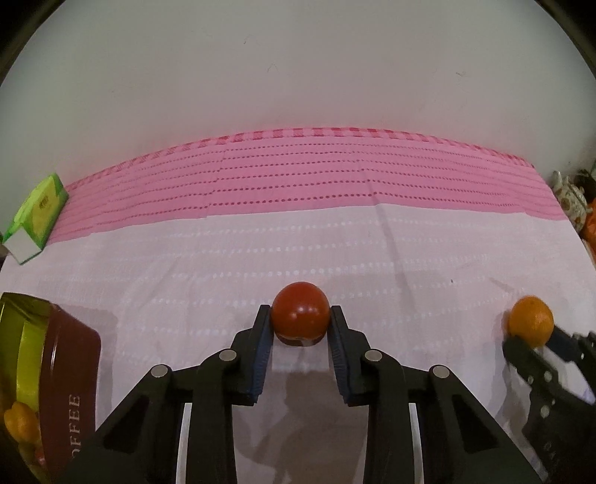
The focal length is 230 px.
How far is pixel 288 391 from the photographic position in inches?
3.92

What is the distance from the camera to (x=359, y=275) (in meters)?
0.14

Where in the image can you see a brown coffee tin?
(71, 372)

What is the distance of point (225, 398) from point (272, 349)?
56mm

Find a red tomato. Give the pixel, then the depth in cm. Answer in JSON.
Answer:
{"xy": [300, 314], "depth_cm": 10.1}

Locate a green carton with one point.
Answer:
(37,212)

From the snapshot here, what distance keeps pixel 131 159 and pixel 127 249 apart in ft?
0.70

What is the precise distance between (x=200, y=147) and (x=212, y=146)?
1.9 centimetres

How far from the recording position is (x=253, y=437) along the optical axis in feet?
0.27

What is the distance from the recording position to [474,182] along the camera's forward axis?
8.05 inches

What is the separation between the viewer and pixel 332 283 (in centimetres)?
13.6

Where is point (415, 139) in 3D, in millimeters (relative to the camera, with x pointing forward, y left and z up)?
(254, -156, 152)

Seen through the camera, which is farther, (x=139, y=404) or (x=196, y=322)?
(x=196, y=322)

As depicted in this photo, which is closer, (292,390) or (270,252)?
(292,390)

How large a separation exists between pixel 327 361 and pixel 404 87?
1.069 feet

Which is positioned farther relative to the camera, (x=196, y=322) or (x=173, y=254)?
(x=173, y=254)

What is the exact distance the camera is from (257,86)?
0.23 metres

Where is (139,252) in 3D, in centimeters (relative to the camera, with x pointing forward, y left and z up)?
(15.6, 13.1, -0.1)

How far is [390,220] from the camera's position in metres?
0.17

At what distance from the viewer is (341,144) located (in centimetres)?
24.2
